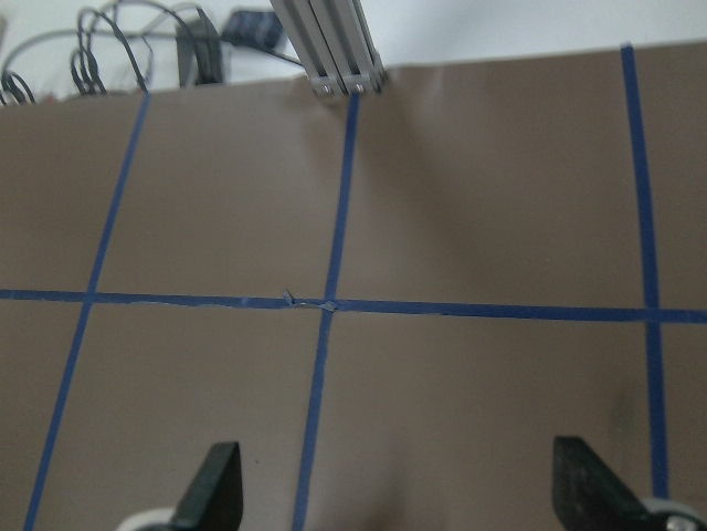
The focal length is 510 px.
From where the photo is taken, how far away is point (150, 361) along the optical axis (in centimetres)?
45.7

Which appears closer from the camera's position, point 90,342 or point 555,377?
point 555,377

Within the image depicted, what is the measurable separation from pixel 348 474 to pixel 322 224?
0.681ft

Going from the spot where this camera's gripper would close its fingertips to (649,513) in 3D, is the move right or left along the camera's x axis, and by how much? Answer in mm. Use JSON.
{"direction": "right", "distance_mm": 52}

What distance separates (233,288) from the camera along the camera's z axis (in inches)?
18.10

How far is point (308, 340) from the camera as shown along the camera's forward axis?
0.425 metres

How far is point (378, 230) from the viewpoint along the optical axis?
44.1cm

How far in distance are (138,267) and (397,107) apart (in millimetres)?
289

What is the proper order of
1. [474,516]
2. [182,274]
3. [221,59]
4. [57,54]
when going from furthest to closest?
[57,54] > [221,59] > [182,274] > [474,516]

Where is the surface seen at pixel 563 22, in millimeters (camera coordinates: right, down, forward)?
(217, -254, 536)

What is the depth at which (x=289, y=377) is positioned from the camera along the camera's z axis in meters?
0.418

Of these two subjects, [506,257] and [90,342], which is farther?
[90,342]

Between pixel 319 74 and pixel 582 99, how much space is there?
0.230 metres

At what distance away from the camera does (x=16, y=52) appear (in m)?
0.766

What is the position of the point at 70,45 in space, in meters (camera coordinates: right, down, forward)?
(-0.412, -0.317, 0.737)

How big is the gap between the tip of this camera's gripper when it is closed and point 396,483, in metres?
0.234

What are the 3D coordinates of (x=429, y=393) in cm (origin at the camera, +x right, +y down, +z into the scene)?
(5.5, 9.6, 38.5)

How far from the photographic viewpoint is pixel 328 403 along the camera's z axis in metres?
0.403

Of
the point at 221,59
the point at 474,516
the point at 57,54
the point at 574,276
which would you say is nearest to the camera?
the point at 474,516

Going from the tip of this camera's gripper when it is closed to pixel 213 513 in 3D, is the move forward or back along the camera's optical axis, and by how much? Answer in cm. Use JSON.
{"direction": "back", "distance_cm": 4.2}

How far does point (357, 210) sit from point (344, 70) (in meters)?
0.128

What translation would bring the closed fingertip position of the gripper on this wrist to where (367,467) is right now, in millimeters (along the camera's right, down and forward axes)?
(-3, 91, 220)

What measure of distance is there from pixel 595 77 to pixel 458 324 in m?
0.242

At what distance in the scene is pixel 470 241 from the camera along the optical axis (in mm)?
417

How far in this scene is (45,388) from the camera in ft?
1.564

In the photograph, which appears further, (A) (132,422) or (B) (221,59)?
(B) (221,59)

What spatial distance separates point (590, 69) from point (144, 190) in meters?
0.435
